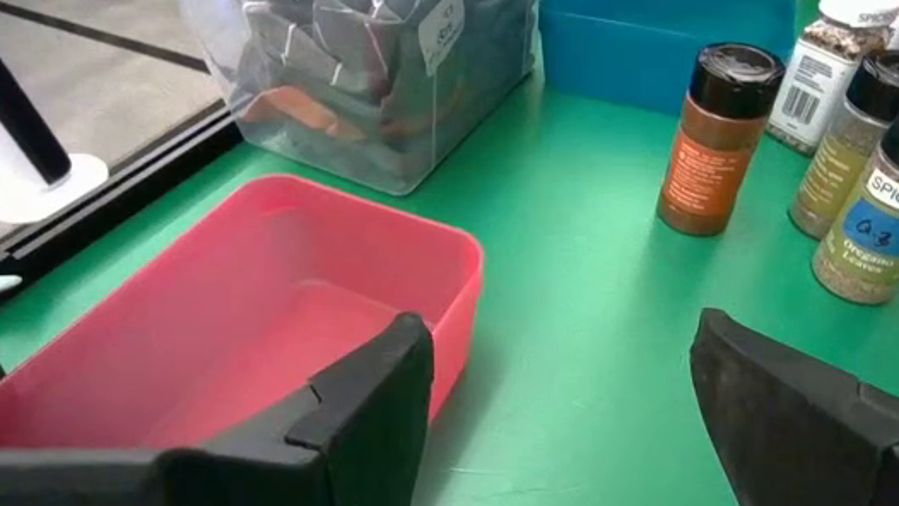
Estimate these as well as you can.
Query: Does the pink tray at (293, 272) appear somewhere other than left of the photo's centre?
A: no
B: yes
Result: A: no
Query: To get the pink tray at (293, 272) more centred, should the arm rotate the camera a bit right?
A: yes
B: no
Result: B: no
